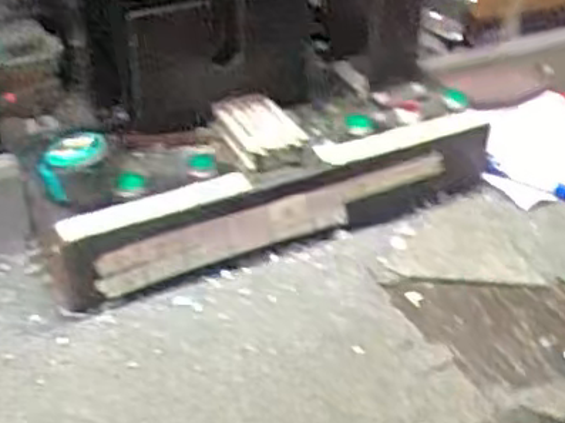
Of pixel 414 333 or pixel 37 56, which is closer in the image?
pixel 414 333

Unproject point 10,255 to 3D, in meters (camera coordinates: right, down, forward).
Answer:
(-0.257, 0.043, 0.862)

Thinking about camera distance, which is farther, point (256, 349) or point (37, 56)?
point (37, 56)

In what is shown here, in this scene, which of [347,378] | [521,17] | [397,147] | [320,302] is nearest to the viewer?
[347,378]

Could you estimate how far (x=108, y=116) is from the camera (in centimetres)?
93.6

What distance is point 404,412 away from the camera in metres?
0.726

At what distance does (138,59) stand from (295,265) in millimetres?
259

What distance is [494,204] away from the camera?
96.7cm

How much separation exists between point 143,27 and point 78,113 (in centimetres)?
13.0

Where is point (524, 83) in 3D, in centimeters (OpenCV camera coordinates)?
(32.0, -17.0, 113.4)

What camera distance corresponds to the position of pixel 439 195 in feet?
3.260

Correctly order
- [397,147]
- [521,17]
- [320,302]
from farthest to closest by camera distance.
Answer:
1. [521,17]
2. [397,147]
3. [320,302]

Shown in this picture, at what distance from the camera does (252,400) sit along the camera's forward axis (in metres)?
0.729

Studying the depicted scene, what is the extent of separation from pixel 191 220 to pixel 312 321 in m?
0.149

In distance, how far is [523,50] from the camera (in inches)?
43.96

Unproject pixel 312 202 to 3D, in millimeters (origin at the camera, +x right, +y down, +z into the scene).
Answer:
(31, -8, 883)

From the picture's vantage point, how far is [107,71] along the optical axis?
3.007 feet

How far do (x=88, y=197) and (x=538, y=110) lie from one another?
60.1cm

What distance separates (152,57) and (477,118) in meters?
0.354

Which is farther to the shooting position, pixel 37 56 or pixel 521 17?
pixel 521 17

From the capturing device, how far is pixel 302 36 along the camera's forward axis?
1104 millimetres

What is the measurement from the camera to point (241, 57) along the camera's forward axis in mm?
916

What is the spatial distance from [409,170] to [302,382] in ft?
0.908
